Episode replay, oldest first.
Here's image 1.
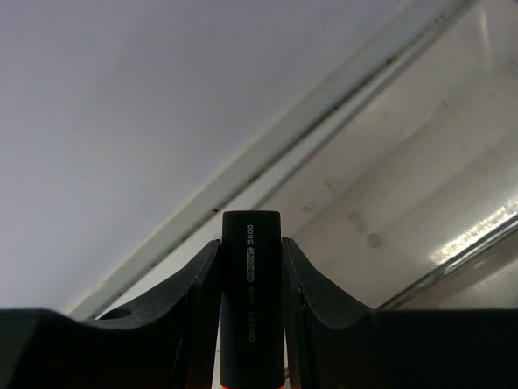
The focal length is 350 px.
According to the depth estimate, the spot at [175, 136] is 9.8 inches from the camera.
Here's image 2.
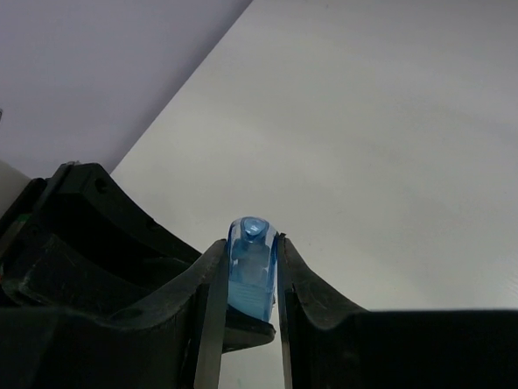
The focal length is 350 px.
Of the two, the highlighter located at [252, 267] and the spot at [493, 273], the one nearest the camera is the highlighter located at [252, 267].
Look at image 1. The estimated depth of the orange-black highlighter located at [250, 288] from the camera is 5.0 inches.
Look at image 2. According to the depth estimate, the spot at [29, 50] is 20.8 inches from the camera.
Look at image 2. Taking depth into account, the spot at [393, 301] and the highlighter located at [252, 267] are 8.8 inches apart.
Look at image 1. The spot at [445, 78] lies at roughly 7.7 inches from the camera.
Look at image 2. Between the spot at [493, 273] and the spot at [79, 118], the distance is 25.5 inches.
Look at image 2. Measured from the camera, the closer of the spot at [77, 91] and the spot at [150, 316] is the spot at [150, 316].
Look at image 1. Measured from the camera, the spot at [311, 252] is 9.2 inches away.
